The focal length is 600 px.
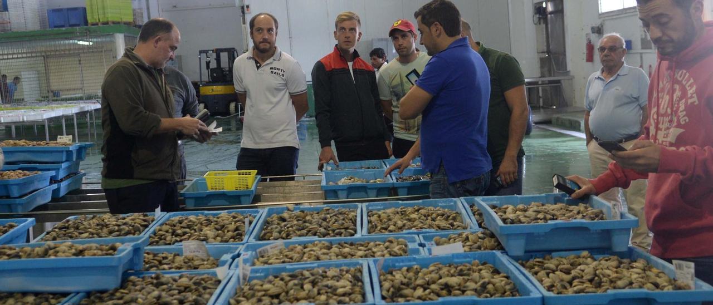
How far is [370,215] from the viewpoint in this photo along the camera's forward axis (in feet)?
8.32

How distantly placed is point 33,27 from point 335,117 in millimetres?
13751

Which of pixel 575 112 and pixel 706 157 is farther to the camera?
pixel 575 112

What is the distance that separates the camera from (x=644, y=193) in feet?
13.2

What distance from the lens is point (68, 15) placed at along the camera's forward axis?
608 inches

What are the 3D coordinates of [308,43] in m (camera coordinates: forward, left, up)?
(12.46, 0.98, 2.26)

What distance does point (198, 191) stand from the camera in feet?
10.7

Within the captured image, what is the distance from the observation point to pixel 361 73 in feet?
12.7

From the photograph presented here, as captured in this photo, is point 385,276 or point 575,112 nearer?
point 385,276

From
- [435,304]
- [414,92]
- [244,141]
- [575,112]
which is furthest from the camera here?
[575,112]

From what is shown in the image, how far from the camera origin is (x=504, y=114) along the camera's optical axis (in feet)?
9.95

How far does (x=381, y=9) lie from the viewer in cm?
1249

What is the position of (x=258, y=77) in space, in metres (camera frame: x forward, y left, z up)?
(3.73, 0.60, 0.47)

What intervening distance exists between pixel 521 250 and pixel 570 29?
10.9m

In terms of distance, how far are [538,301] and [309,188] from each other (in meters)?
1.87

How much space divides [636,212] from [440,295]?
2.93 m

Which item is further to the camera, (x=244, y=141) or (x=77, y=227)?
(x=244, y=141)

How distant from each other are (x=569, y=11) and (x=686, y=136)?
35.4 feet

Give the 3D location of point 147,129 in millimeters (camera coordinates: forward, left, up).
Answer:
(2723, 943, 104)

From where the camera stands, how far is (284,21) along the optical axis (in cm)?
1226

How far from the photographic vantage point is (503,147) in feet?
9.97

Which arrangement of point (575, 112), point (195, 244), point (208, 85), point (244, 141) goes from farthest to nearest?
point (208, 85), point (575, 112), point (244, 141), point (195, 244)

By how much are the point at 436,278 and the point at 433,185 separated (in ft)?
3.41
